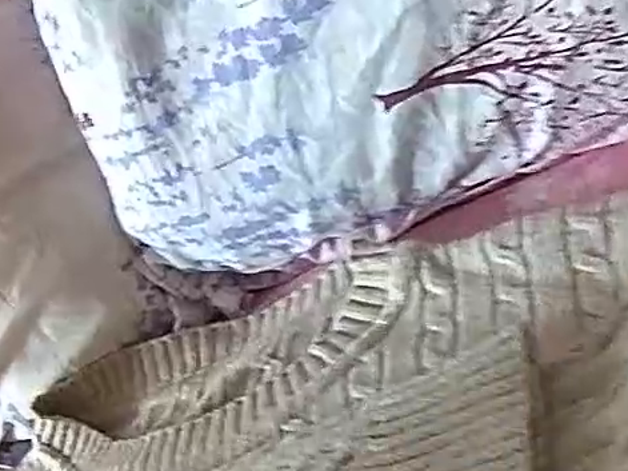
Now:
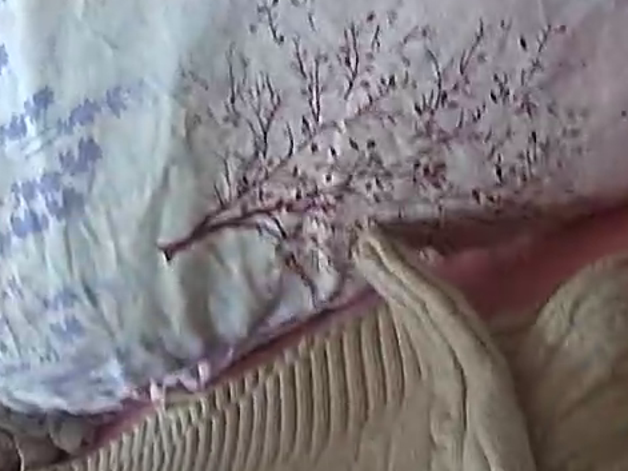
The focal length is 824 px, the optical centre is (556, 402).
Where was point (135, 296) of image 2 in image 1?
[342, 145]
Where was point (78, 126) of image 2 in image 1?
out of view
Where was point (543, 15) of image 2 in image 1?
out of view
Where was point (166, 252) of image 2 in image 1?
[384, 102]
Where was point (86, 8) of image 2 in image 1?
out of view
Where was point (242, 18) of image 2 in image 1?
out of view
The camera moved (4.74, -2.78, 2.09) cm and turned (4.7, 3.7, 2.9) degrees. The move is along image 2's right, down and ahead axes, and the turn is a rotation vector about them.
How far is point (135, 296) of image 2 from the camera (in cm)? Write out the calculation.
Same point in image 1: (342, 145)
Lens distortion: too large to triangulate
Estimated depth ≈ 25.6 cm
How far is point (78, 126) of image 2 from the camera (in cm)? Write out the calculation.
Same point in image 1: out of view, so can't triangulate
Estimated depth ≈ 21.6 cm
